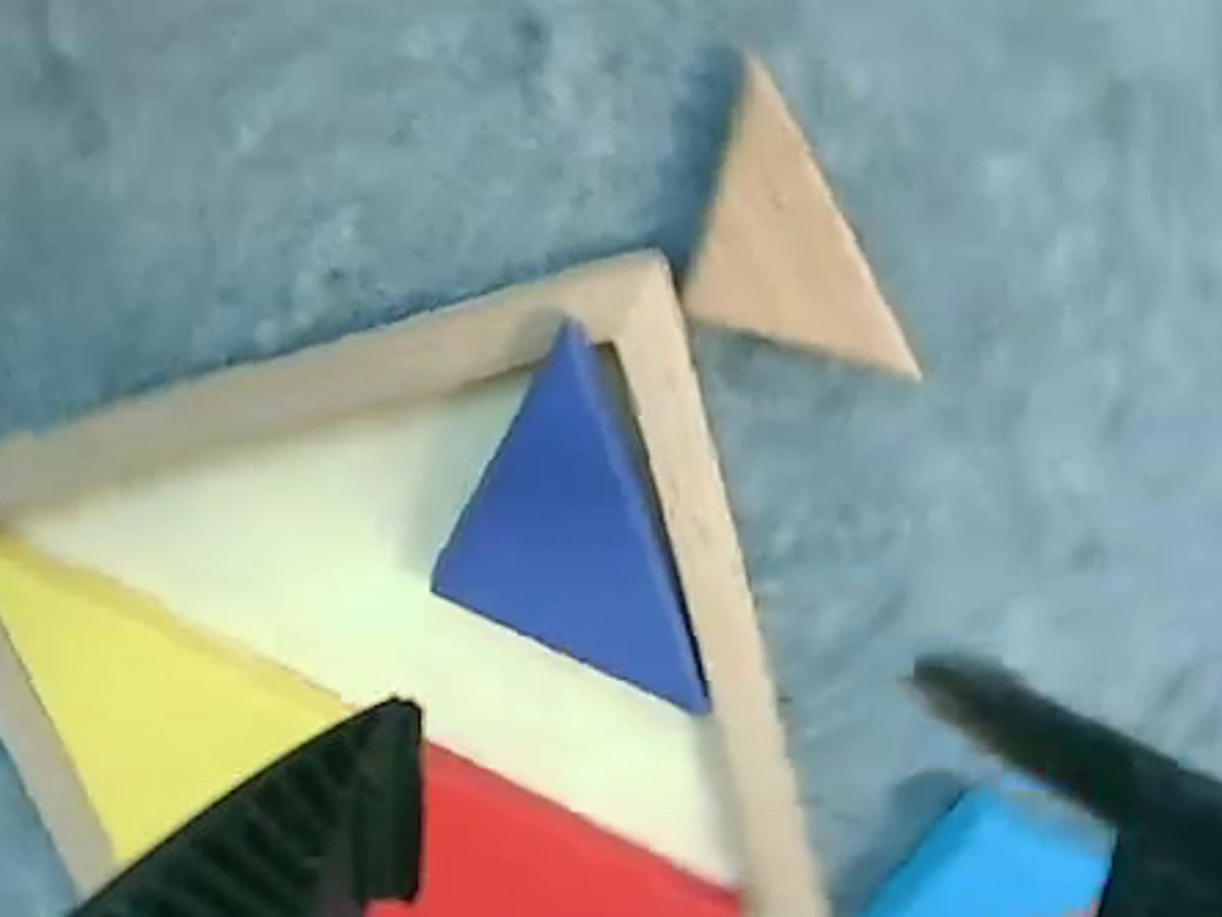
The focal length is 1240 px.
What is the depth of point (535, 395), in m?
0.173
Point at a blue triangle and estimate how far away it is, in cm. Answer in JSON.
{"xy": [997, 868], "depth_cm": 19.9}
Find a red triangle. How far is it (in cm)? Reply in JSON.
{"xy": [532, 888], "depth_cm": 20.6}
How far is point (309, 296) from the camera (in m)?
0.180
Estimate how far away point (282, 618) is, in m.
0.198
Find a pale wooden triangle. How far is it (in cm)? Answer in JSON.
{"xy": [783, 271], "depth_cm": 16.6}
